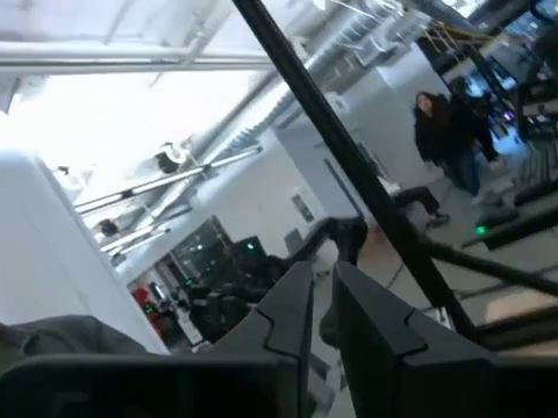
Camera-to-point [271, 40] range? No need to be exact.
2 ft.
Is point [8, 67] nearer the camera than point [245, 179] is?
Yes.
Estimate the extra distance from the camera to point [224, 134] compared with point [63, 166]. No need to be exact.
4 ft.
